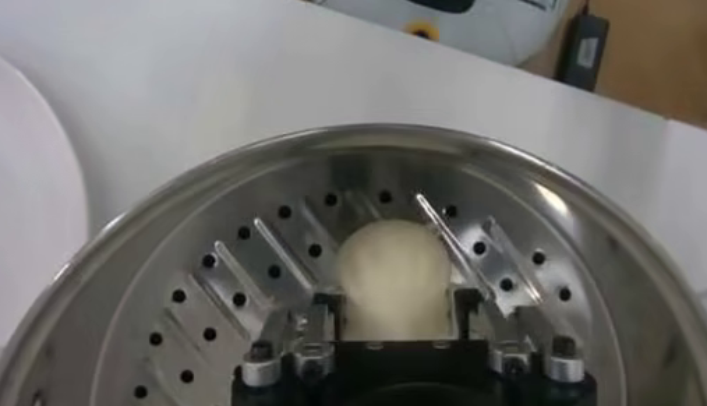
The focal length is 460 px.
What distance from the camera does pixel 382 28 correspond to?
376 millimetres

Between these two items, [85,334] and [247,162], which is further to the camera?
[85,334]

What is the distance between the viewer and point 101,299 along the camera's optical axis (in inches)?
8.30

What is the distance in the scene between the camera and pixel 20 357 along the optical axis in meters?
0.177

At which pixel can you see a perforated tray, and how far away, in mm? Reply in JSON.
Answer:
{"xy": [226, 290], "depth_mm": 236}

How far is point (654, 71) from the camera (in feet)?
3.820

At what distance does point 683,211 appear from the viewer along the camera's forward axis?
0.388 meters

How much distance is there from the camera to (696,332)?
17.2 cm

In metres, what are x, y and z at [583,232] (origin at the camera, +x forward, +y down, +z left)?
(0.216, 0.014, -0.110)

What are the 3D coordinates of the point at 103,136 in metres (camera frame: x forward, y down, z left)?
(0.371, -0.053, 0.196)

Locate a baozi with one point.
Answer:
(393, 267)

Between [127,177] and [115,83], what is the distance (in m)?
0.075

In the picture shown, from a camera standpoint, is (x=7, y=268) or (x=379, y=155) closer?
(x=379, y=155)

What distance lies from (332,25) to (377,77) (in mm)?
55

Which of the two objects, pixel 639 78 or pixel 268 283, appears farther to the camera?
pixel 639 78

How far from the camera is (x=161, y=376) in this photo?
23.9 cm

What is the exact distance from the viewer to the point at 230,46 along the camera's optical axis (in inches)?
14.66

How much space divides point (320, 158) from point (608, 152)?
0.931ft

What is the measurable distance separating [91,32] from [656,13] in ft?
4.375
